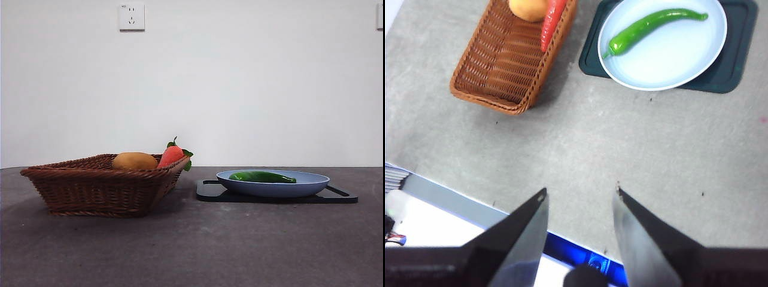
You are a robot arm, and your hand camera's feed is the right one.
Prompt: Determine the lateral and vertical displacement of the end effector required to align it with the plate @ (685, 60) in the end effector's frame. I need it in inches. Reply in plain English.
Response: Lining the jaws up with the plate @ (685, 60) requires a translation of 6.5 inches to the right and 1.5 inches up.

Prompt: how far till the fingertips are even with the plate @ (685, 60)
I need it in inches. Reply in plain English.
Response: Along where the gripper points, the separation between its tips and the plate @ (685, 60) is 13.6 inches.

